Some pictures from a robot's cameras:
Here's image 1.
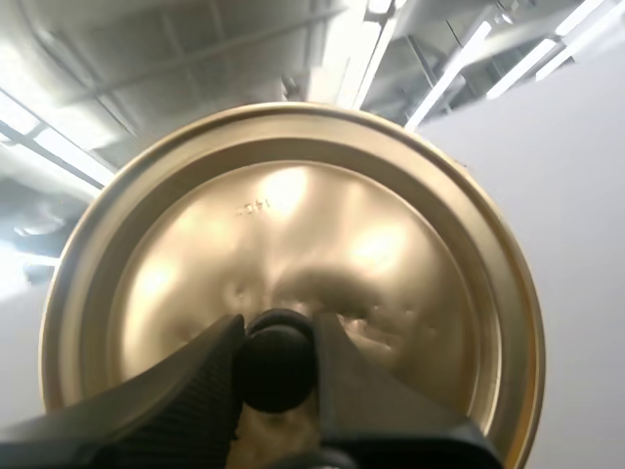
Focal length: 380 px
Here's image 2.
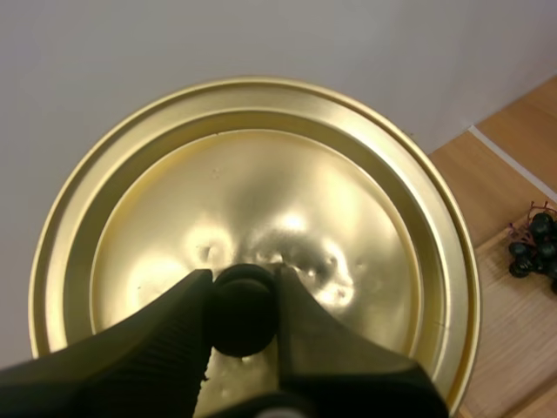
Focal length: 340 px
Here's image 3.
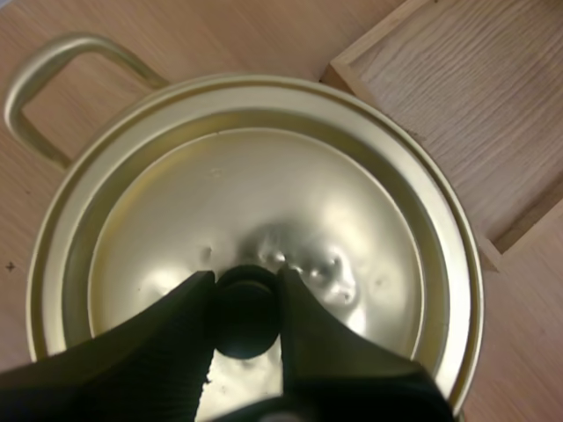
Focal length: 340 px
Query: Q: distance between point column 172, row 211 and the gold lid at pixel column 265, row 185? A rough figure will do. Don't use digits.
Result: four centimetres
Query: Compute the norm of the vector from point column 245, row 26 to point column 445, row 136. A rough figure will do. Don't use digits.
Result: fourteen centimetres
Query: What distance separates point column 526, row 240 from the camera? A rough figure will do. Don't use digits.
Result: twenty-one centimetres
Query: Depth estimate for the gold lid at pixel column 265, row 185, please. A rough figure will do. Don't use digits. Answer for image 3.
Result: fourteen centimetres
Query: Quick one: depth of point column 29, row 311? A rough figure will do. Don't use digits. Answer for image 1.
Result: thirty-eight centimetres
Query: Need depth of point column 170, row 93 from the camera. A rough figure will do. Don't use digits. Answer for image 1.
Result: two hundred twenty-two centimetres
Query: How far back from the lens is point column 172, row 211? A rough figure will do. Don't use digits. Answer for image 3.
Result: fourteen centimetres
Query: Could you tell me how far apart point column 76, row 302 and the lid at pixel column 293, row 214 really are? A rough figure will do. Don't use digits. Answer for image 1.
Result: eight centimetres
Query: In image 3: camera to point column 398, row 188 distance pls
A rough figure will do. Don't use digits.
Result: fourteen centimetres
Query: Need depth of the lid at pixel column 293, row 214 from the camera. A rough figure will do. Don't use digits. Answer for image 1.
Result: fourteen centimetres
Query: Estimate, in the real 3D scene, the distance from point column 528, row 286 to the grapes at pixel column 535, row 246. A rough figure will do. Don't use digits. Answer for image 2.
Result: five centimetres
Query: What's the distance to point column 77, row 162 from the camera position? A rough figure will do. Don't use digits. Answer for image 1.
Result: two hundred thirteen centimetres
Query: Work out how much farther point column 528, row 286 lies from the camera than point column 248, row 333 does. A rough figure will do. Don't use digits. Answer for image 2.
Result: thirty centimetres
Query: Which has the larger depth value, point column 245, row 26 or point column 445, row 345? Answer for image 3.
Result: point column 245, row 26
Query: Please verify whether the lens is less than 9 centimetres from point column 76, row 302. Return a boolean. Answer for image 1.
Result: false
